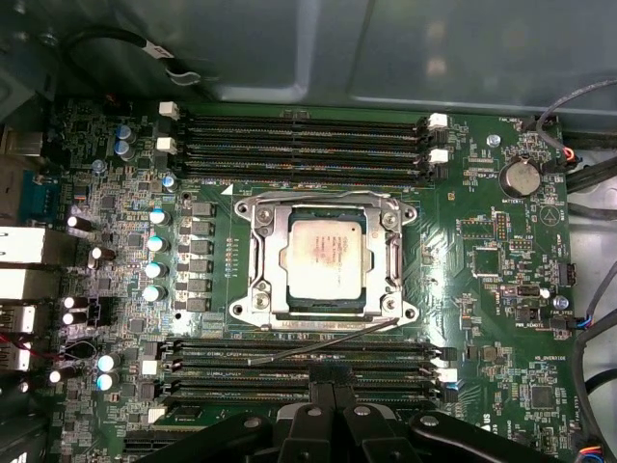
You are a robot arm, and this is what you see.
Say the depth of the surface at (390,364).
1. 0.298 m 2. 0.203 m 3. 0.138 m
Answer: 2
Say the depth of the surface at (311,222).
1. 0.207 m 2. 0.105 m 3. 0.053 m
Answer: 1
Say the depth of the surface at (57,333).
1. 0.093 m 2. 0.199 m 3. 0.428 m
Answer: 2
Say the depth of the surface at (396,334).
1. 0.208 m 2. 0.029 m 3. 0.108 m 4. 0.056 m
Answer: 1
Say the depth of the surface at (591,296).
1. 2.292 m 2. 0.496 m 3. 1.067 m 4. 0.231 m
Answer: 4
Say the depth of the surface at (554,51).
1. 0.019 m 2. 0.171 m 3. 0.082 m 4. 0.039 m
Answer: 2
